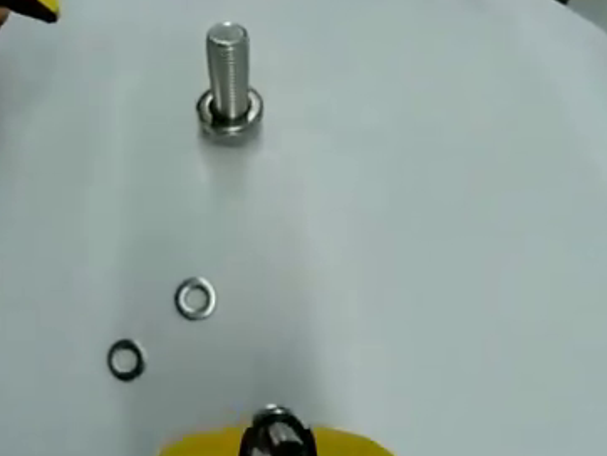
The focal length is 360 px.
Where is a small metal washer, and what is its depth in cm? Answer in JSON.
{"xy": [195, 284], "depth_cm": 16.3}
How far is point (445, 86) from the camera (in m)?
0.210
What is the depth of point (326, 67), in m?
0.207
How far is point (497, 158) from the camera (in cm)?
19.3
